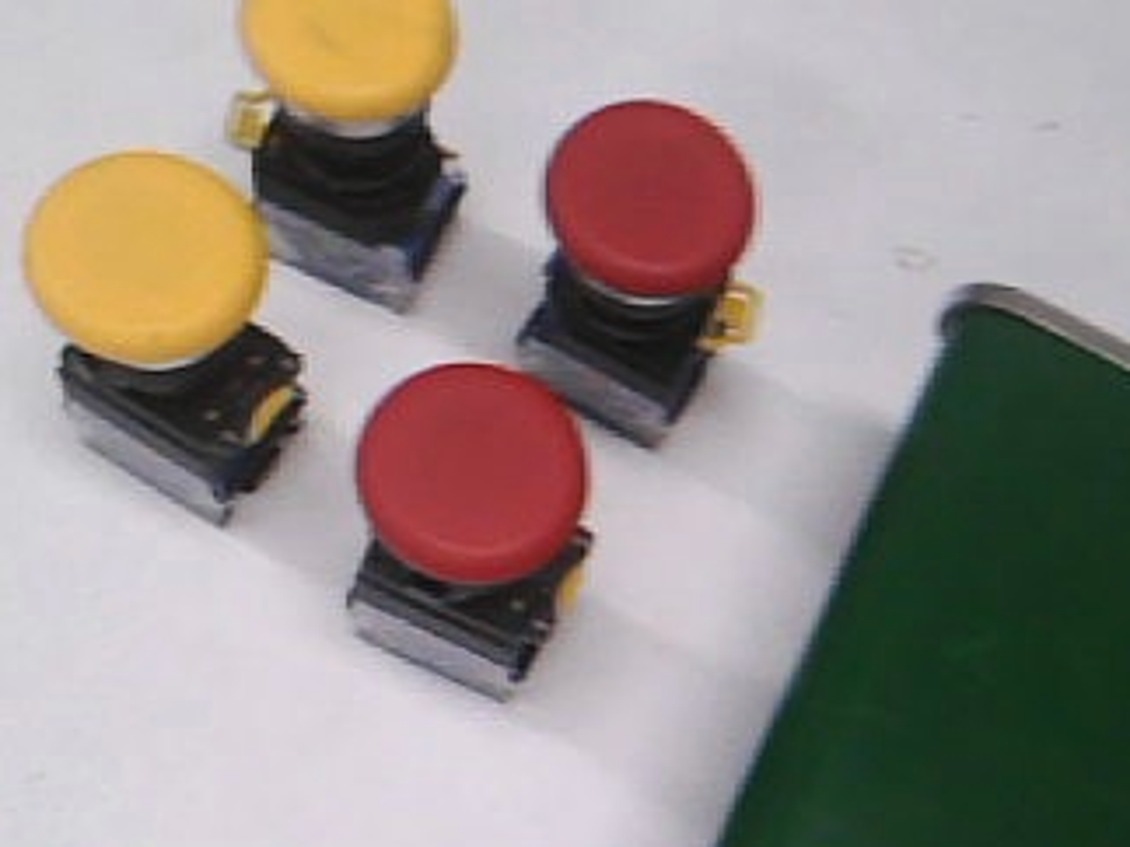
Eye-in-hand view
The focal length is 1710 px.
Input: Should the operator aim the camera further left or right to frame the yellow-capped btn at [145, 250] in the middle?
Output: Left.
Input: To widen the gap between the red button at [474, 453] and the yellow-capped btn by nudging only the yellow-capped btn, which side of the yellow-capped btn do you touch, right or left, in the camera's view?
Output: Right.
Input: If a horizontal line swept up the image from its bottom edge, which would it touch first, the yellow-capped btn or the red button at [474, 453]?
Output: The red button.
